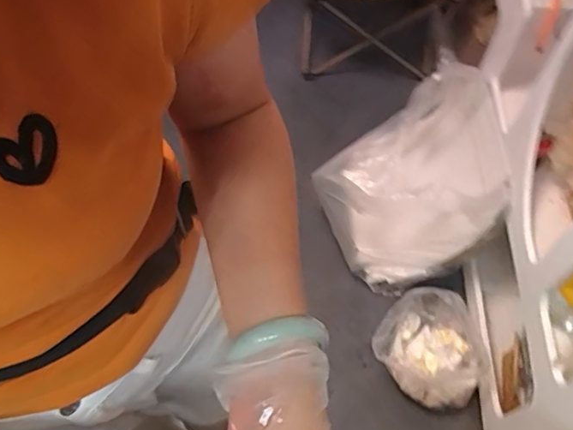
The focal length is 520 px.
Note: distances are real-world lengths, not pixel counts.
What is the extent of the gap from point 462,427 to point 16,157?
4.454ft

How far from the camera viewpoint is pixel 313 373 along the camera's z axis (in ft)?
0.958

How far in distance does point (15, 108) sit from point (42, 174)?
0.095ft

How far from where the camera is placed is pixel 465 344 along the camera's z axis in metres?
1.311

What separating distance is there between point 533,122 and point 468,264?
399 mm

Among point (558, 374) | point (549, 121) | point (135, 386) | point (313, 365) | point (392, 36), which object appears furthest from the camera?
point (392, 36)

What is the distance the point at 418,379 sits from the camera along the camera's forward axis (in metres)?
1.247

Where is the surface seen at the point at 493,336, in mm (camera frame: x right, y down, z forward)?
(558, 326, 1420)

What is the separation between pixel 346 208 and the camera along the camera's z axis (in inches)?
53.50

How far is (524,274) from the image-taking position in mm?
1214

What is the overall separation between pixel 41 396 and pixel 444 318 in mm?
1162

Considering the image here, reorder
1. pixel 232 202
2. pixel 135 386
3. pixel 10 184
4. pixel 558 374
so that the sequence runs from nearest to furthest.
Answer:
pixel 10 184
pixel 232 202
pixel 135 386
pixel 558 374

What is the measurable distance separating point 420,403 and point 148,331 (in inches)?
42.24

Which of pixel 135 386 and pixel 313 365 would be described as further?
pixel 135 386

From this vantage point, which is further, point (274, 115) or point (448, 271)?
point (448, 271)

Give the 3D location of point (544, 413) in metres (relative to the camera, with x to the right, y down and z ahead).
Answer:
(0.456, 0.351, 0.936)

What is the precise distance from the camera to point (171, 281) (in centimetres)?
41.6

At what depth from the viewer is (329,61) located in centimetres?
197.2

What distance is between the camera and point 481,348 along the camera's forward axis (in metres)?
1.307

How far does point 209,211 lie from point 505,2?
1.265 m

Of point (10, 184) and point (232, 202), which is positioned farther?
point (232, 202)

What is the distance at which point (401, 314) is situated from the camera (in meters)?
1.355

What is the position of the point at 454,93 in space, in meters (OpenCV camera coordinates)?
(0.473, -0.342, 1.482)
